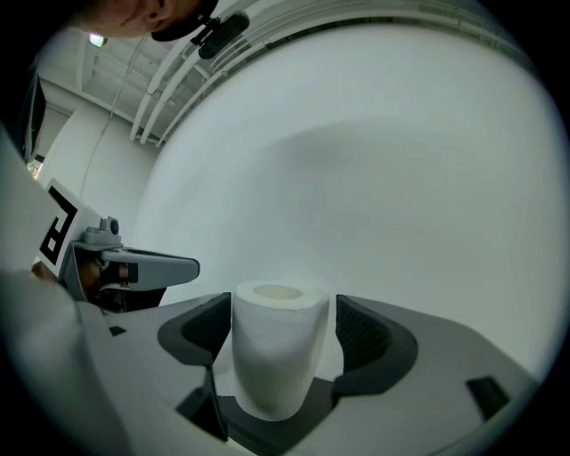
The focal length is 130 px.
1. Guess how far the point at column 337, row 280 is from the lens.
4.8 inches
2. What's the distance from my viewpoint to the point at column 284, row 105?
8.7 inches
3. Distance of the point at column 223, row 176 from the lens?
9.8 inches
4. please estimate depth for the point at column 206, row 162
12.3 inches
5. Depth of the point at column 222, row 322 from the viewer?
2.6 inches
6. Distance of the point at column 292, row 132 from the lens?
7.5 inches
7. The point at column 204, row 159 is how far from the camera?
12.8 inches
